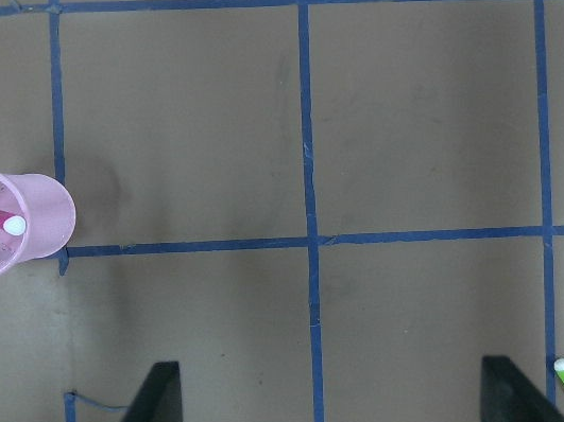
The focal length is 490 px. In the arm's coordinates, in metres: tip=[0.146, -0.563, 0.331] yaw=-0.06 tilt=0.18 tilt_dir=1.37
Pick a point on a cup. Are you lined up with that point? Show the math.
Cup: at (39, 217)
Going straight down, the gripper lands at: (297, 272)
Gap right in the picture ≈ -0.212 m
Gap up in the picture ≈ 0.058 m
Picture right, in the arm's axes = (cos(yaw), sin(yaw)) = (cos(-0.06), sin(-0.06)) = (0.998, -0.060)
Picture up, in the arm's axes = (-sin(yaw), cos(yaw)) = (0.060, 0.998)
Move = gap right * picture right + gap up * picture up = -0.212 * (0.998, -0.060) + 0.058 * (0.060, 0.998) = (-0.208, 0.071) m
New position = tip + move = (0.146, -0.563) + (-0.208, 0.071) = (-0.062, -0.492) m
Distance to move = sqrt((-0.208)^2 + 0.071^2) = 0.220 m
Lined up (within 0.02 m)? 0.220 >= 0.02, so no
